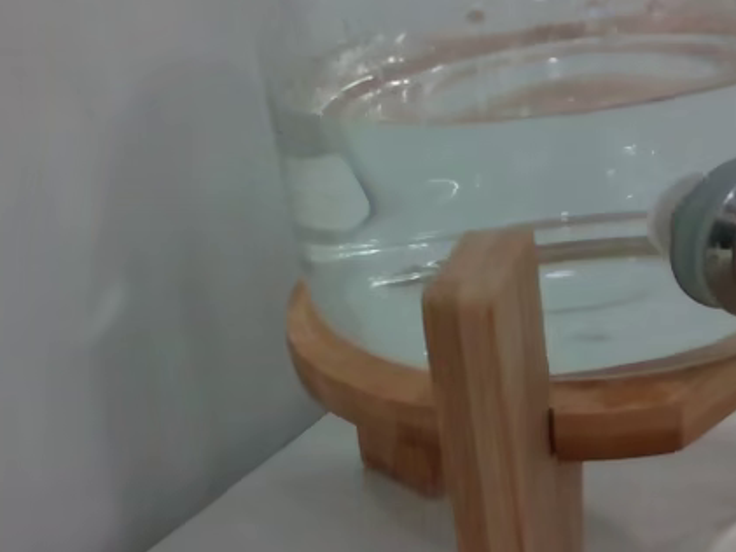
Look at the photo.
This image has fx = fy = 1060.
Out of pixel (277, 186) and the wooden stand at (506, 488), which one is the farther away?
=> pixel (277, 186)
